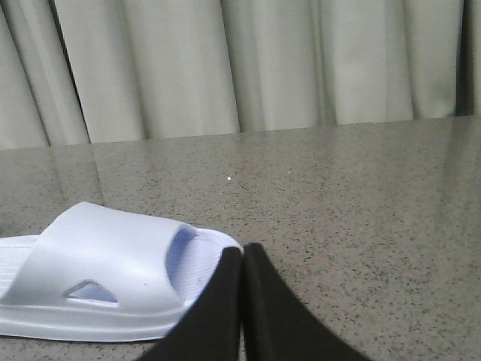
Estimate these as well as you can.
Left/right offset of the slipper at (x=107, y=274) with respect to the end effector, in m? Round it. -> 0.08 metres to the left
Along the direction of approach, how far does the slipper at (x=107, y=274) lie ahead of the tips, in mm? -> approximately 85 millimetres
